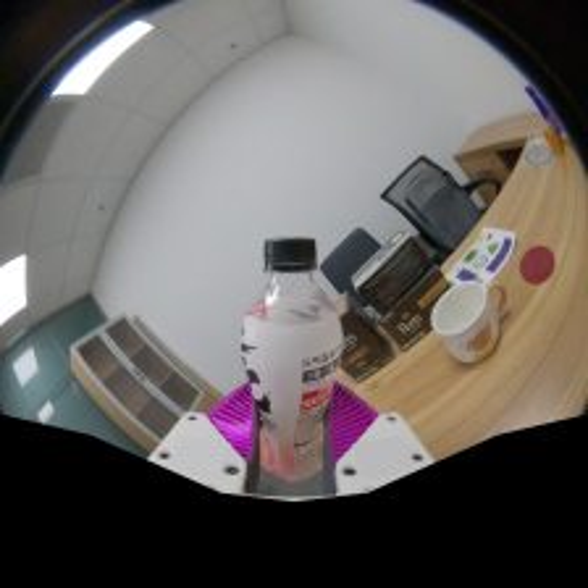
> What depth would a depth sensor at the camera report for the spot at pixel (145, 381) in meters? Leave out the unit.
1.53
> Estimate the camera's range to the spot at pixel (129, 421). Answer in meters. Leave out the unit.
1.28
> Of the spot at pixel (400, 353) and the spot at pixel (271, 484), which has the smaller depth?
spot at pixel (400, 353)
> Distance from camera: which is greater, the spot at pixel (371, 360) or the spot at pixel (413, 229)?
spot at pixel (413, 229)
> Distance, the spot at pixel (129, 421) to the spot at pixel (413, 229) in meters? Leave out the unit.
2.71
